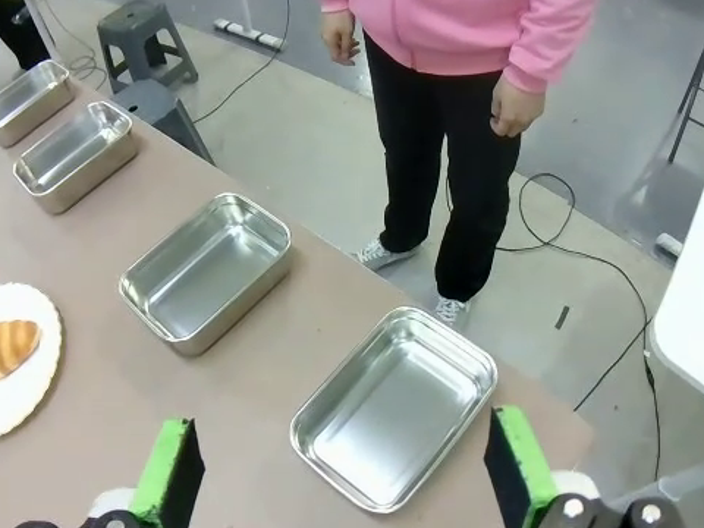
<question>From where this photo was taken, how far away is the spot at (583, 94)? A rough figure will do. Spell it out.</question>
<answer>two hundred fifteen centimetres</answer>
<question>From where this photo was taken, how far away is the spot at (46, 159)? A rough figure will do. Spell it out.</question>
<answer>seventy-three centimetres</answer>
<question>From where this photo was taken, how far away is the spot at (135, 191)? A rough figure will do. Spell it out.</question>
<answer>seventy-one centimetres</answer>
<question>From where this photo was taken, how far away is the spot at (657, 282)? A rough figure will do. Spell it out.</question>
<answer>one hundred sixty centimetres</answer>
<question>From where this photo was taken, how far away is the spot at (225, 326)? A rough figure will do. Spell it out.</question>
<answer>fifty-six centimetres</answer>
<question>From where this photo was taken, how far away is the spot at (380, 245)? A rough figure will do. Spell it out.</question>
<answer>one hundred sixty-six centimetres</answer>
